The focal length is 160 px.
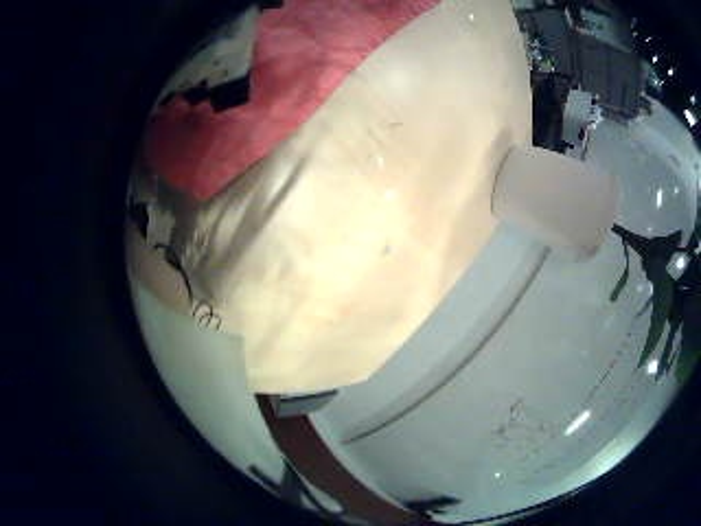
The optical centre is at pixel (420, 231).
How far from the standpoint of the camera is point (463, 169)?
200 millimetres

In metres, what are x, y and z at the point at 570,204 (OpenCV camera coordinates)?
(0.224, -0.040, 0.188)

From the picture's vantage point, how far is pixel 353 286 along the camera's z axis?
168 millimetres

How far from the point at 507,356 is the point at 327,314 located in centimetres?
79.6

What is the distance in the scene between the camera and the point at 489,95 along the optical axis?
0.542ft

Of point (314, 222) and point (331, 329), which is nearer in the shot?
point (314, 222)

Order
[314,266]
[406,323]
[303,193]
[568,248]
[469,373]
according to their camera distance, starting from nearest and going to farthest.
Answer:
[303,193], [314,266], [568,248], [406,323], [469,373]

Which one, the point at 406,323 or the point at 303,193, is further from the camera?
the point at 406,323

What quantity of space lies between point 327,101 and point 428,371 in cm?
99.7

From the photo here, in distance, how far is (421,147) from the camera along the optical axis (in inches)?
5.68

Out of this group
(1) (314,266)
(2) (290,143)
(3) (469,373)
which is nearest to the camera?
(2) (290,143)

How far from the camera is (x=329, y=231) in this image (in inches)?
4.86

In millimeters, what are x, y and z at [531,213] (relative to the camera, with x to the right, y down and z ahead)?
(184, -30, 241)

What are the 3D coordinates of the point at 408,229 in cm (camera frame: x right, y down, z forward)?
(-1.4, -0.3, 18.5)

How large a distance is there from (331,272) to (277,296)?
57 millimetres

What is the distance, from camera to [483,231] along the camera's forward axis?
13.46 inches

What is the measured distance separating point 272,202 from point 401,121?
11.4 cm

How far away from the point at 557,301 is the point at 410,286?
0.75 m

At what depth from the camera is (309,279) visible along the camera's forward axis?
0.420 feet

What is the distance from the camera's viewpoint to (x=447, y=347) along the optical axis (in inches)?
27.42

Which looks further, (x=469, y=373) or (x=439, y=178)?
(x=469, y=373)

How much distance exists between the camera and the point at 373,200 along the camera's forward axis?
13.8 centimetres

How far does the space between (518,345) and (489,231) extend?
2.004 ft
